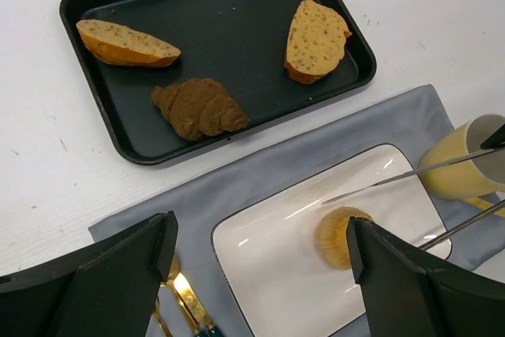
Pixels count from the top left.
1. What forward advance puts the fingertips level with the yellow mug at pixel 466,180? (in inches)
6
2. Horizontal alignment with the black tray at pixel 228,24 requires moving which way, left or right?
left
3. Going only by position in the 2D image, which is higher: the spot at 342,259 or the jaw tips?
The jaw tips.
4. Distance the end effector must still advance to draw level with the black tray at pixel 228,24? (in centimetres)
36
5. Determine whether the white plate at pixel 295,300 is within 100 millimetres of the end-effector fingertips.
No.
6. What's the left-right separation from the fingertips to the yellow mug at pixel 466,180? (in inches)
right: 8
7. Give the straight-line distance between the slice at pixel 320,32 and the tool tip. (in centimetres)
36
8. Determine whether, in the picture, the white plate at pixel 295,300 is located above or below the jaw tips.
Below.
